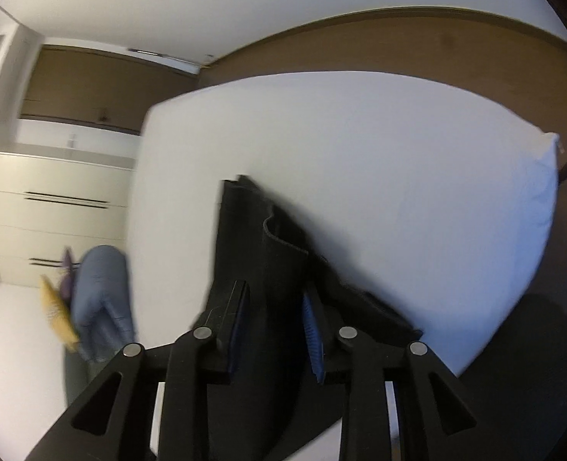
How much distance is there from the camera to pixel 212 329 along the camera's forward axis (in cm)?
7.8

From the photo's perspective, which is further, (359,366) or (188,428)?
(359,366)

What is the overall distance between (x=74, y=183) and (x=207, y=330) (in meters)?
2.87

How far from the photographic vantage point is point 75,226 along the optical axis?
1.92 metres

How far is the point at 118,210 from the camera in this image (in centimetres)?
221.2

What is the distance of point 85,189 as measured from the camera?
6.306ft

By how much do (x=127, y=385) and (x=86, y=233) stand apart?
2920 millimetres

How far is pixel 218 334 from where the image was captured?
7.6 cm

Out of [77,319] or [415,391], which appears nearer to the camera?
[415,391]

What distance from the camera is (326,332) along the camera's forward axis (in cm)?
7.9

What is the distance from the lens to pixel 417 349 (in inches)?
2.64

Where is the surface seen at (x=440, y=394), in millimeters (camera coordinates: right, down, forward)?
(50, 51, 50)

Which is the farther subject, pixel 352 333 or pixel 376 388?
pixel 352 333

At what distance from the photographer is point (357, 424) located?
1.63 inches

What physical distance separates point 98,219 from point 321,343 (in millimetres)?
2881

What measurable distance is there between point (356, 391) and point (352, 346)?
0.062 feet

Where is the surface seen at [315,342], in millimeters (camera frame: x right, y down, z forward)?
(12, 41, 80)
